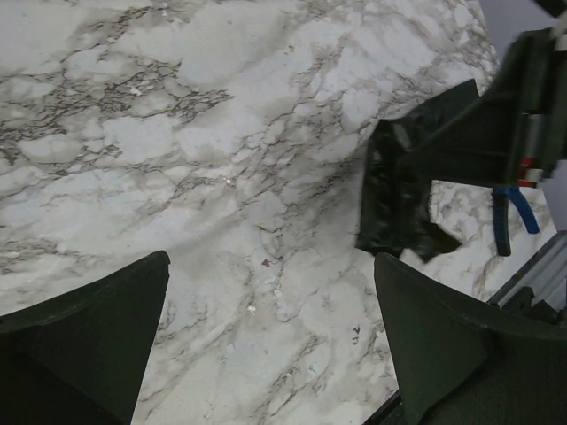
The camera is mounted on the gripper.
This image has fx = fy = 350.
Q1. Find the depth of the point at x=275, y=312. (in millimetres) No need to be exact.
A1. 342

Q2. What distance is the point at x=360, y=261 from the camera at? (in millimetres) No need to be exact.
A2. 406

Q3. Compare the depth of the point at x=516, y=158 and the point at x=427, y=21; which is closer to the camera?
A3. point at x=516, y=158

